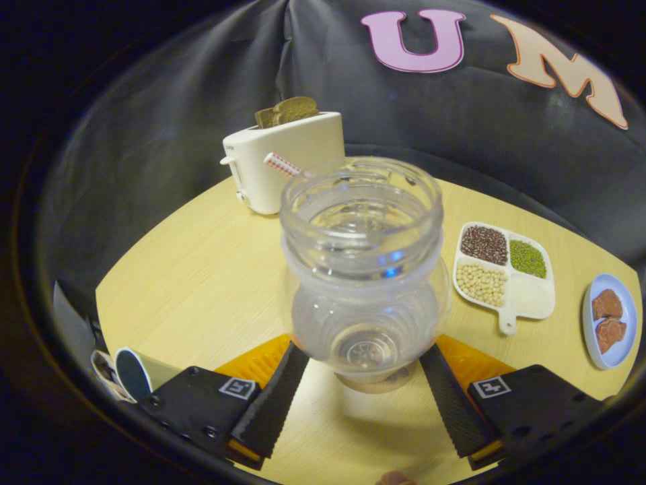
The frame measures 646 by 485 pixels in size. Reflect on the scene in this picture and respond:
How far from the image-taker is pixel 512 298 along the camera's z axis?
163 millimetres

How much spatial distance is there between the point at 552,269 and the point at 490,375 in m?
0.266

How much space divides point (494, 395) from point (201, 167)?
97.5 centimetres

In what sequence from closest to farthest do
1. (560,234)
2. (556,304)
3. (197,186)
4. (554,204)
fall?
(556,304) < (560,234) < (554,204) < (197,186)

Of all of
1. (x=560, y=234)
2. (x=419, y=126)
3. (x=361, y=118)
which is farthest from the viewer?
(x=361, y=118)

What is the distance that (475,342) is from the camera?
0.159m

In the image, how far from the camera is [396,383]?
0.510ft

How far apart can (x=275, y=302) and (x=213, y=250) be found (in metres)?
0.189

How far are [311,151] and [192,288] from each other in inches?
12.81

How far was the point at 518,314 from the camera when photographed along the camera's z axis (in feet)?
0.490

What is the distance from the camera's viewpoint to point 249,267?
0.314 meters

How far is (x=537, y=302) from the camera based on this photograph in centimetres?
14.8

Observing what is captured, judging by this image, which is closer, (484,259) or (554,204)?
(484,259)

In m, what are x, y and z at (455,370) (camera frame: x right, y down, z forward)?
(0.059, 0.071, 0.074)

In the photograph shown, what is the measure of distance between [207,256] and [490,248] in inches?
17.32

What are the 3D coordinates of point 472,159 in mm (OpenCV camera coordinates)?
(358, -248, 425)

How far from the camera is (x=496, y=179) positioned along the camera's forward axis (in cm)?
40.2

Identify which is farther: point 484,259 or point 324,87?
point 324,87

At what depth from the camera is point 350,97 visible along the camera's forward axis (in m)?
0.555

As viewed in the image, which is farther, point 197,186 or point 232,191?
point 197,186

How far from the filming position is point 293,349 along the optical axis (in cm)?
11.4

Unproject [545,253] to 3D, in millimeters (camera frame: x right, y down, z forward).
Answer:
(292, 14, 182)

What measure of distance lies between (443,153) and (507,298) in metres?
0.480
